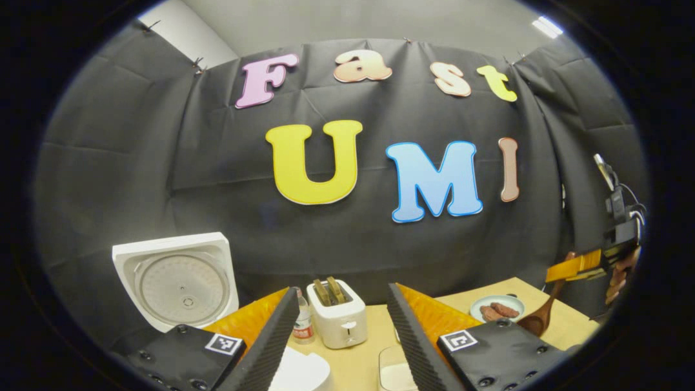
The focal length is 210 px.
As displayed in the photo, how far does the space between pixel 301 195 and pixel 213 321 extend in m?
0.547

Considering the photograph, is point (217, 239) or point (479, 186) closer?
point (217, 239)

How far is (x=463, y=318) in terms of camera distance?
0.079 metres

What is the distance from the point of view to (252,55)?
0.758 metres

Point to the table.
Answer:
[353, 371]

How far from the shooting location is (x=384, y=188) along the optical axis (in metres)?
0.735

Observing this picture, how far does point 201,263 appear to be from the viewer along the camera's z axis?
12.30 inches

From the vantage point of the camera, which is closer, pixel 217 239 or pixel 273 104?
pixel 217 239

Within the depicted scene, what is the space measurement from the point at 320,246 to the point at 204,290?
1.489ft

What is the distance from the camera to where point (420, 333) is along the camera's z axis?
0.074 m

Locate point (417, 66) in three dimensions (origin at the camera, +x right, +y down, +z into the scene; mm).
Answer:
(335, -686, 746)

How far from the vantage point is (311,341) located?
489 millimetres

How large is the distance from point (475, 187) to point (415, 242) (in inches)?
13.75

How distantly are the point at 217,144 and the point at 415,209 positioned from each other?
2.798 ft

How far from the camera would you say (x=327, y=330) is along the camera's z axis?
446mm

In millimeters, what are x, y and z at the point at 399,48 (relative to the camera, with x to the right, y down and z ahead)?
(271, -839, 758)

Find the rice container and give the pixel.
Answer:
[397, 380]

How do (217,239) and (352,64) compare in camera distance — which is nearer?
(217,239)

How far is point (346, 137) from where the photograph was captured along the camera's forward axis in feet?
2.384
